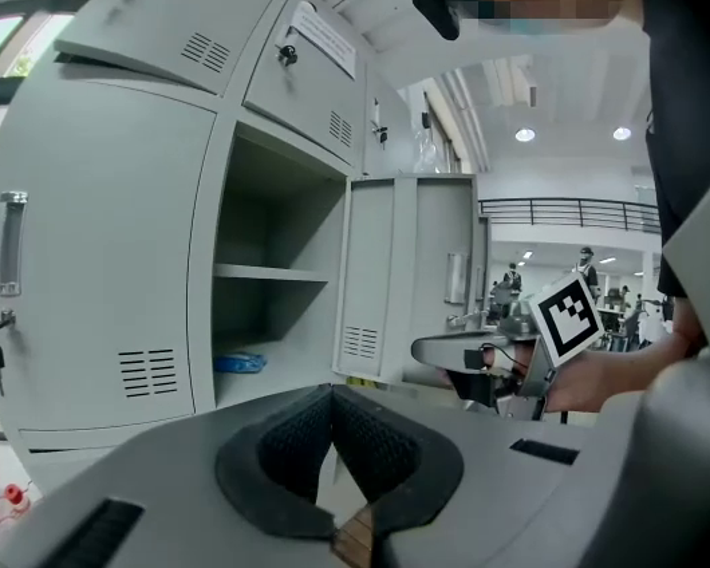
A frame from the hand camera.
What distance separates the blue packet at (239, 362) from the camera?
about 34.3 centimetres
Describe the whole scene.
Grey metal lockers fill the left side, and one of them is open with a shelf and a blue item inside. A gripper with dark jaws is in the foreground, and a person's arm is on the right near a device with a black and white square marker. Behind them is a large bright room with other people and a railed upper level.
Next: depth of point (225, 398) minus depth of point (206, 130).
about 6.5 centimetres
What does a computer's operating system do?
An operating system manages the computer's hardware and lets other programs run on it.
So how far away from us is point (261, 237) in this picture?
about 67.3 centimetres
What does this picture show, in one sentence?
It shows a wrist or gripper camera's view of an open grey metal locker, with a person's arm and a device bearing a square marker on the right.
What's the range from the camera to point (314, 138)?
about 32.6 centimetres
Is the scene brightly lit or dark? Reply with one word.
Bright
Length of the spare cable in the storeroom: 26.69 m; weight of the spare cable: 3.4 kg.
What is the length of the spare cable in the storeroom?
The spare cable in the storeroom is 26.69 m long.
